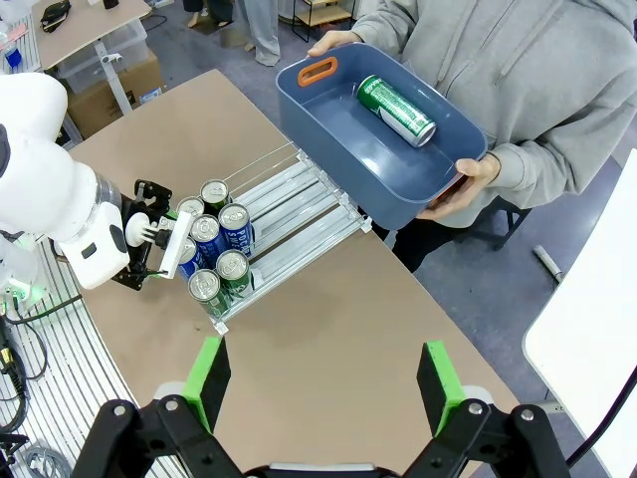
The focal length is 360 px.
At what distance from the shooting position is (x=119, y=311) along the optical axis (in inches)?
25.43

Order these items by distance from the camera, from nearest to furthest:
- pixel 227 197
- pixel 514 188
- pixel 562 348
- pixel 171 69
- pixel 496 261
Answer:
pixel 514 188
pixel 227 197
pixel 562 348
pixel 496 261
pixel 171 69

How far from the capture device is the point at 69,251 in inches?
12.62

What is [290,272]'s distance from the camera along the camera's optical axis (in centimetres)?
70.3

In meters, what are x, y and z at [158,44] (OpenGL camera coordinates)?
(-1.212, 1.544, -2.237)

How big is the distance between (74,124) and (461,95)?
187.4cm

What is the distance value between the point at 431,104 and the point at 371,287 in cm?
36.8

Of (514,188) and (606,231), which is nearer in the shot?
(514,188)

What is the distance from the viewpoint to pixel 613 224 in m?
0.853

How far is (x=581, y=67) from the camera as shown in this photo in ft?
1.224

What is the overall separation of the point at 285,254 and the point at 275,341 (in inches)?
6.87

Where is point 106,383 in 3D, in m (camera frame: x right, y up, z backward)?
(-0.501, -0.324, -0.701)

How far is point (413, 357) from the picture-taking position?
657mm

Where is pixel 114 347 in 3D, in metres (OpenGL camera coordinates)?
(-0.404, -0.199, -0.615)

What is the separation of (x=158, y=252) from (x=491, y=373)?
0.740 meters

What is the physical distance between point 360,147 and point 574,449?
2.007m

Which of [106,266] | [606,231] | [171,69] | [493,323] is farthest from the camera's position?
[171,69]

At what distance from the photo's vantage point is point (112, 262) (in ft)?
1.064

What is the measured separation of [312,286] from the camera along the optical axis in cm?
70.0

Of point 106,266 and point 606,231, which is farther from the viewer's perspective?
point 606,231

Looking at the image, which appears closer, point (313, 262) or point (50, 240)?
point (313, 262)

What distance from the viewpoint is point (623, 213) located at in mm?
875

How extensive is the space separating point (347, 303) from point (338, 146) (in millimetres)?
331
